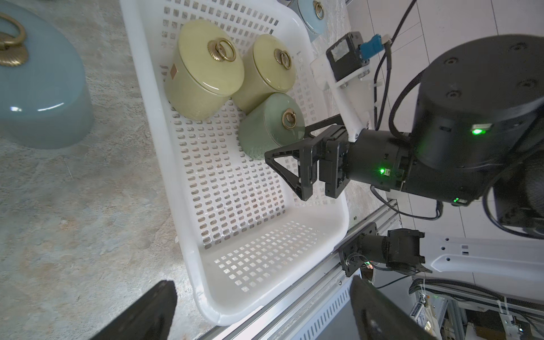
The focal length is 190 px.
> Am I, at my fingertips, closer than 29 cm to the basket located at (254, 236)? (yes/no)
yes
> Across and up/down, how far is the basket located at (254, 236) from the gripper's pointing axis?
left 1.9 cm; down 12.5 cm
